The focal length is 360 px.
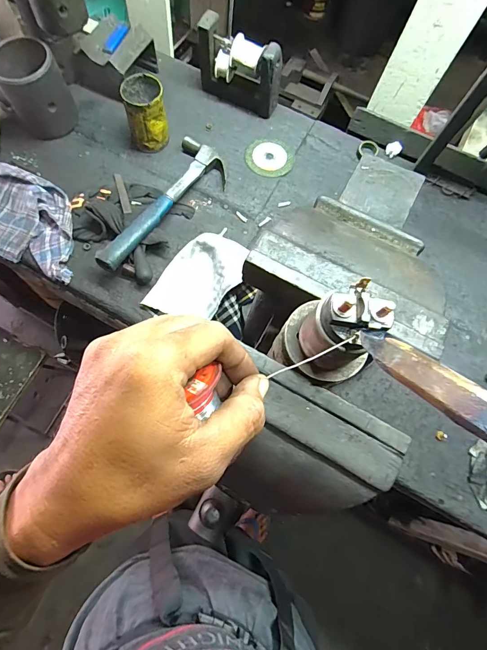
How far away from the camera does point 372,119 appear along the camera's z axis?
0.75m

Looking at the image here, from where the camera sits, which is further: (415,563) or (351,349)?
(415,563)

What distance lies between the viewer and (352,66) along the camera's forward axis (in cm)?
214.5

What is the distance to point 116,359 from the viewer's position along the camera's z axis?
6.45 inches

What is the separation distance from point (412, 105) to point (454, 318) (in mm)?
480

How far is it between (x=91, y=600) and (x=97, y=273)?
0.48m

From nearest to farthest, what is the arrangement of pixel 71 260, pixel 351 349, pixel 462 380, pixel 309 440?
pixel 462 380 < pixel 351 349 < pixel 309 440 < pixel 71 260

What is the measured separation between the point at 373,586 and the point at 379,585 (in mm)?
23

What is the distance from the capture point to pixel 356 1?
1.90m

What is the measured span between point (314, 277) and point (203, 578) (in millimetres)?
403

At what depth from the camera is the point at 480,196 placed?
0.76 meters

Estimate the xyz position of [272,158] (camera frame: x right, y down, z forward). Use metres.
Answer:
(0.058, -0.345, 0.729)

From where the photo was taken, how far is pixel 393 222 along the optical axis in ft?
1.70

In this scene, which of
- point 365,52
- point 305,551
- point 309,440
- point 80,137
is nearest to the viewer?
point 309,440

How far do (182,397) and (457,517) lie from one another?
1.902 ft

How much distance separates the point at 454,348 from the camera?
63.9 cm

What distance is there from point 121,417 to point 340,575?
4.521ft

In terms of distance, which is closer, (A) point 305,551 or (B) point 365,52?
(A) point 305,551

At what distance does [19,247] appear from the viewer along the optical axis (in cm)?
62.2

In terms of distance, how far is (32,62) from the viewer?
0.60 metres

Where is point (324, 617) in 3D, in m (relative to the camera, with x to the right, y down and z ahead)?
(0.252, 0.923, 1.186)

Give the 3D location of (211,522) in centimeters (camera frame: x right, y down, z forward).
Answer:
(-3.6, 21.3, 39.3)

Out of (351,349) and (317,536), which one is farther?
(317,536)
